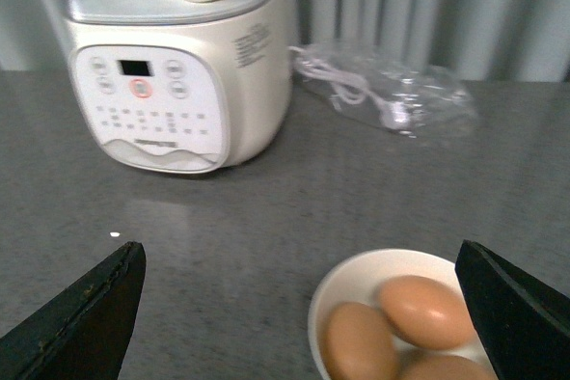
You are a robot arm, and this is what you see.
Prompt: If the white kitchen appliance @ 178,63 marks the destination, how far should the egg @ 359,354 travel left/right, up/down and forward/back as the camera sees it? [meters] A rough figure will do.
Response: Left: 0.12 m, up: 0.19 m, forward: 0.10 m.

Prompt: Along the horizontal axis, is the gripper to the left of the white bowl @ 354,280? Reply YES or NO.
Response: YES.

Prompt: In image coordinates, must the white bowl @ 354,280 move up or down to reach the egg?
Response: Down.

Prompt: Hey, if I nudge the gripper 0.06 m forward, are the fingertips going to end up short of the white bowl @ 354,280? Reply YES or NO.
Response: YES.

